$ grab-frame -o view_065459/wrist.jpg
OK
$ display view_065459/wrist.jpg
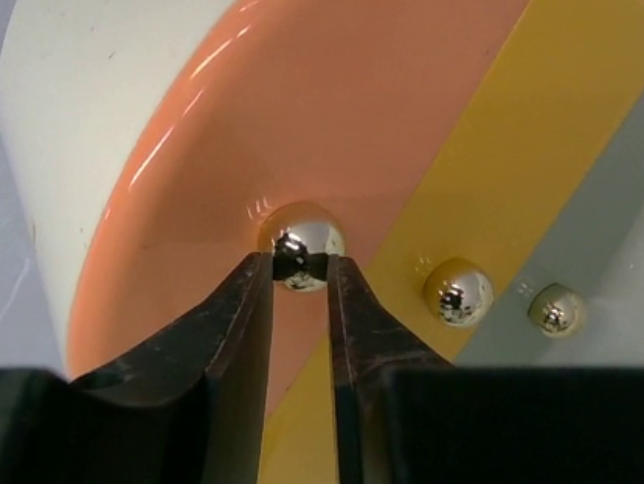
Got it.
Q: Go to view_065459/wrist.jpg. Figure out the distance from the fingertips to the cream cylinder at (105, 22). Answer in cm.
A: 9.1cm
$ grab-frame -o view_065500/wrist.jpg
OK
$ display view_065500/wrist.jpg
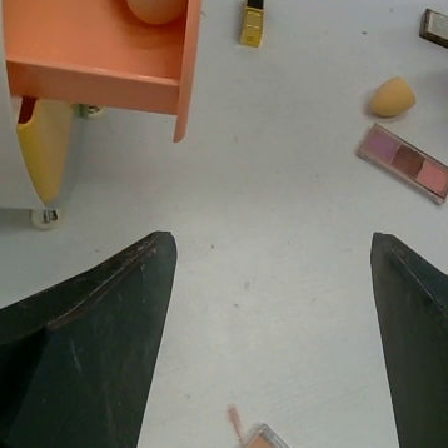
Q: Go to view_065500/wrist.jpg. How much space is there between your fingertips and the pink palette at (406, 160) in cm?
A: 40.6cm
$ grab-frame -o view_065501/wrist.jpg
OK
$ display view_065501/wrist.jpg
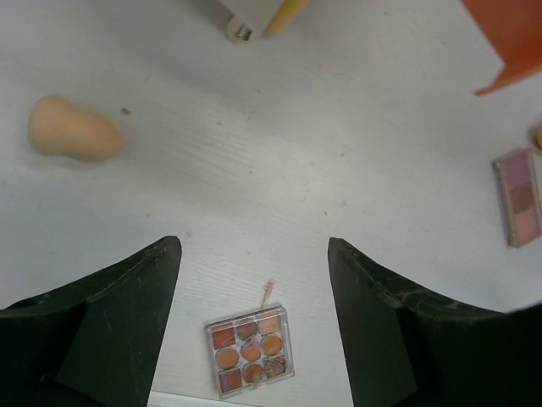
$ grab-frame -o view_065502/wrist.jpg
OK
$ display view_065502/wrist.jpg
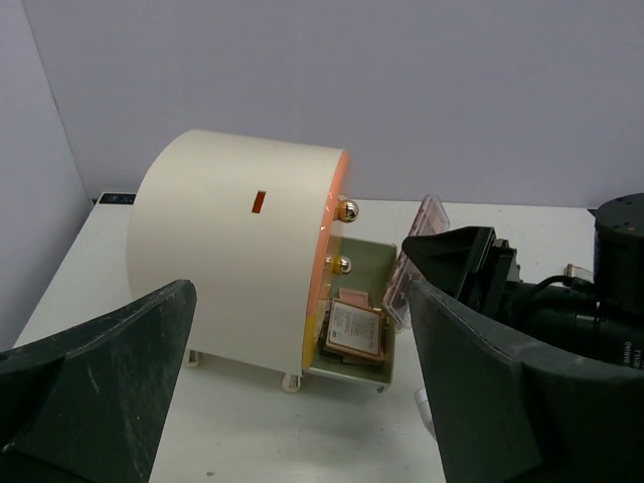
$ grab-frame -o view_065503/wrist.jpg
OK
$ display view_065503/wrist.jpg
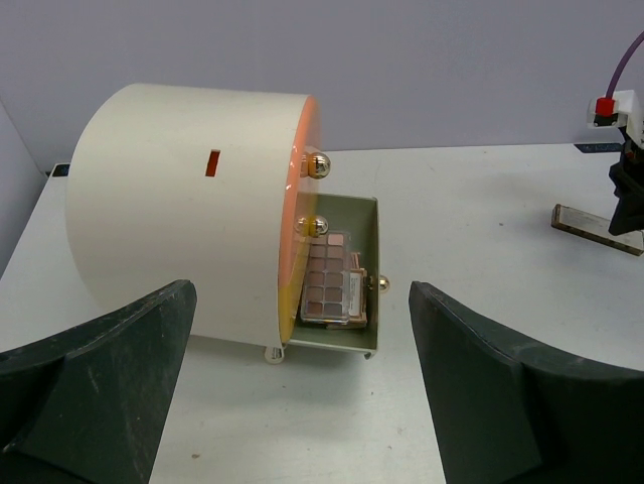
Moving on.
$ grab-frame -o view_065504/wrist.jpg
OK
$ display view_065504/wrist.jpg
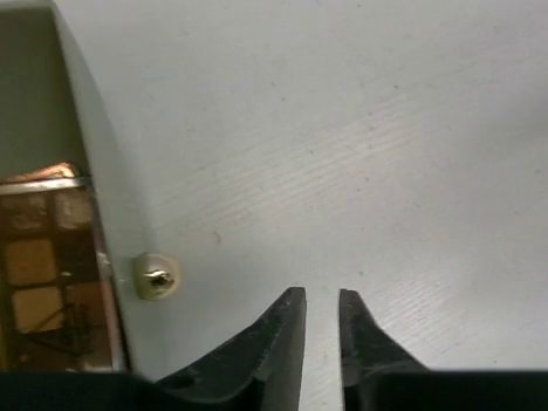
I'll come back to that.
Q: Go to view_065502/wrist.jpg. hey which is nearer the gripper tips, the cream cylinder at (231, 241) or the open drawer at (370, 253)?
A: the cream cylinder
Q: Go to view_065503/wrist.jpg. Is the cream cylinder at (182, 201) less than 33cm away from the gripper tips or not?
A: yep
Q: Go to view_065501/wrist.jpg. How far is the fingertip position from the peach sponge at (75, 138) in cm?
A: 14.5cm
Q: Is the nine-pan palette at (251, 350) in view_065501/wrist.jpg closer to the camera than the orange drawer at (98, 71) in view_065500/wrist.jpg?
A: nope
